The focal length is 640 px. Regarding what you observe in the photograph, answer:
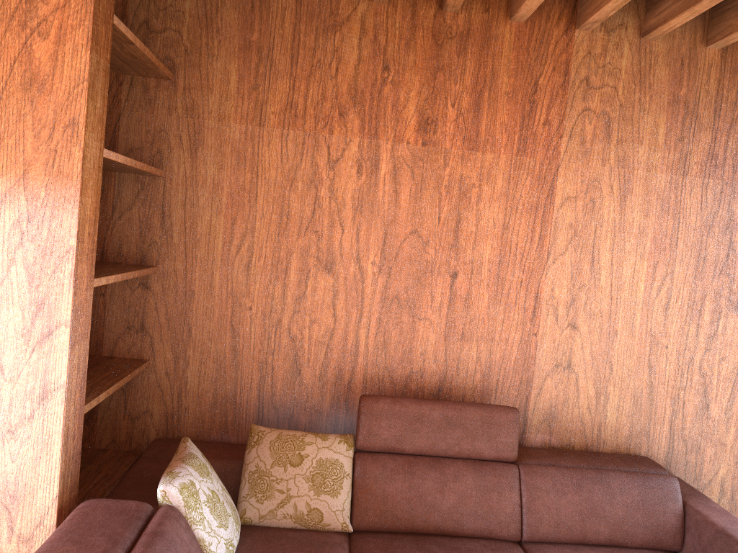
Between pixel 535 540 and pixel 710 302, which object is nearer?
pixel 535 540

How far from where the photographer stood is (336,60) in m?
2.54

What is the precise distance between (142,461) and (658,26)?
2562mm

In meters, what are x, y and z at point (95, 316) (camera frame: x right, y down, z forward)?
(-1.13, 0.14, 2.54)

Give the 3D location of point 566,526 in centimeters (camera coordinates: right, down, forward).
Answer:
(69, 91, 236)

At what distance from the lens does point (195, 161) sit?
2.53 meters

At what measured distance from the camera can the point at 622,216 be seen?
2.68m

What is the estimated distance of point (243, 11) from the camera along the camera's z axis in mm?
2502

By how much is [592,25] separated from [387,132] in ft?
3.01

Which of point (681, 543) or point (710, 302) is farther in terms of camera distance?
point (710, 302)

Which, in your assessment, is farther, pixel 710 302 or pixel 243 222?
pixel 710 302

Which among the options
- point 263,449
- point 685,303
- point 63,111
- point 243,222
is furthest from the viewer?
point 685,303

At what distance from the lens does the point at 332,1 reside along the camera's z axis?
2.53 metres

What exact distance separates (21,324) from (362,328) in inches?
50.5

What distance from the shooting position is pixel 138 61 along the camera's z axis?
2.24 metres

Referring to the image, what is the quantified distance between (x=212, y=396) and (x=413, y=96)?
4.81ft

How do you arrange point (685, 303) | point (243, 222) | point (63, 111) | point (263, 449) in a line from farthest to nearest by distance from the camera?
point (685, 303) → point (243, 222) → point (263, 449) → point (63, 111)

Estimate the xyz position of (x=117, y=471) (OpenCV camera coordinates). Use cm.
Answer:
(-97, 71, 237)

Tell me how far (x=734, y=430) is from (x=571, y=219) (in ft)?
3.89

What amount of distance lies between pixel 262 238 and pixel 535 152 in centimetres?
117

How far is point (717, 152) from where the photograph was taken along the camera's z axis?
269 centimetres

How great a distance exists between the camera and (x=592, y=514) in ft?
7.83

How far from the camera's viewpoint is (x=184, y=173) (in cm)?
253
